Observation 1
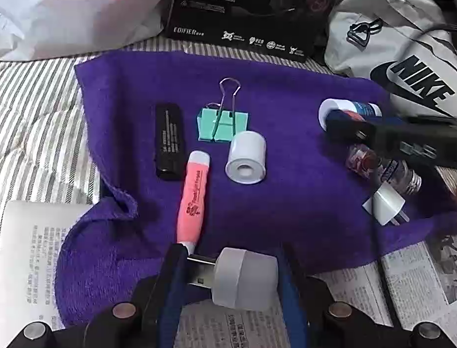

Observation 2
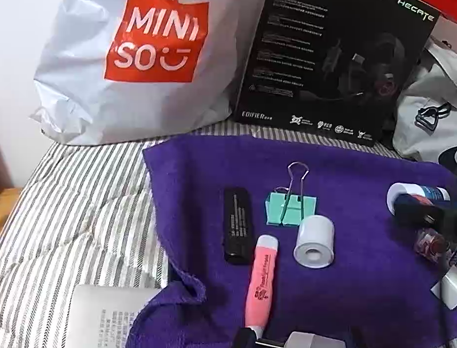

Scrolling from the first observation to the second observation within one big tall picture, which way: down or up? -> up
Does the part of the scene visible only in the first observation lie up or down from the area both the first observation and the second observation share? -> down
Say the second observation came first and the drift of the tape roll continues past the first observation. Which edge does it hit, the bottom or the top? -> the top
